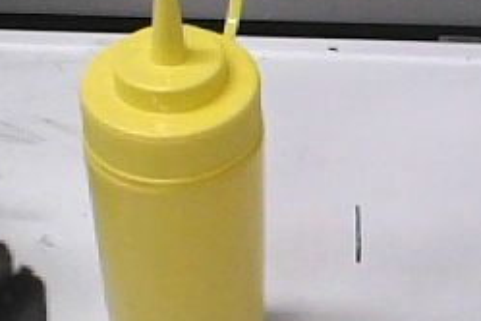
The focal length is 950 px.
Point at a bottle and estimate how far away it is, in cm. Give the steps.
Location: (174, 91)
Edge pixels: (86, 140), (262, 137)
Apparent size = sqrt((262 - 86)^2 + (140 - 137)^2) = 176 px
Physical size: about 5.8 cm
Depth = focal length * physical size / apparent size = 950 * 5.8 / 176 = 31.3 cm
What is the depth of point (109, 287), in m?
0.350
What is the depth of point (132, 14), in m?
0.600
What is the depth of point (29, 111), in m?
0.548
